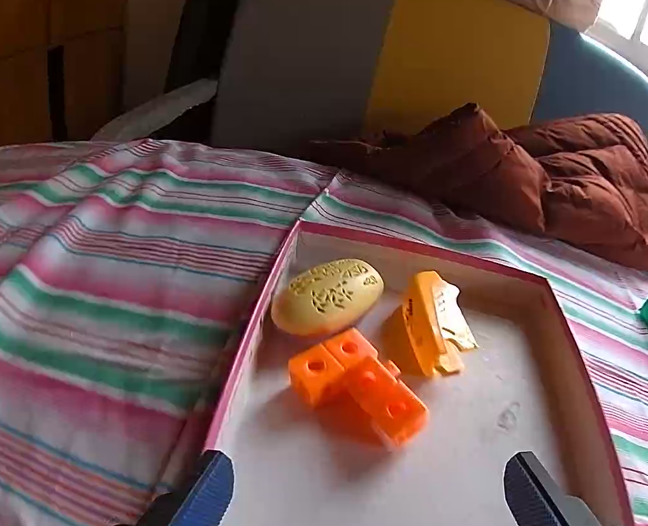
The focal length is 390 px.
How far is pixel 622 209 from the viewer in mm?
383

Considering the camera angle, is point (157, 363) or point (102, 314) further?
point (102, 314)

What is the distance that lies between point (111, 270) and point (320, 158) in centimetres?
27.8

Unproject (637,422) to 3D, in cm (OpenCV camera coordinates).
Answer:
(22.5, 10.3, 19.6)

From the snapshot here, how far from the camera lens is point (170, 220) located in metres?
0.31

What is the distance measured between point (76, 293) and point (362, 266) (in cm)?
19.7

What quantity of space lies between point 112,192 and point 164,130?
0.53m

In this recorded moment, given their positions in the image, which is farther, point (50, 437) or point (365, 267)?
point (365, 267)

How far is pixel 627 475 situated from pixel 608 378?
0.290ft

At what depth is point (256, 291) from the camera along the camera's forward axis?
0.25 m

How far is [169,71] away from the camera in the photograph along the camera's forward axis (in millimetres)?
973

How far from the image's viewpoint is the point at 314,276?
0.22 m

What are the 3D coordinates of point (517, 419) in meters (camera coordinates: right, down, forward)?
(0.107, 0.083, 0.184)

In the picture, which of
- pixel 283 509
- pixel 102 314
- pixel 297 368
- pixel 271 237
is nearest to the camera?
pixel 283 509

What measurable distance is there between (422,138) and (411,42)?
58.6 cm

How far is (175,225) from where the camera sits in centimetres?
30.7

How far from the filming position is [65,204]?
0.32 metres

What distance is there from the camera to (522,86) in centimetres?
78.5

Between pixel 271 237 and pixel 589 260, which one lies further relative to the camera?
pixel 589 260

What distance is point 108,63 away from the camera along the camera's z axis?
3.429 feet

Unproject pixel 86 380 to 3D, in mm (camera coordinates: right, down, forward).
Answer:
(-134, 56, 181)

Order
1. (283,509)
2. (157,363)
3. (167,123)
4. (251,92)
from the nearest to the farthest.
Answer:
(283,509)
(157,363)
(167,123)
(251,92)

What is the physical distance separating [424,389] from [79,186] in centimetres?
37.9
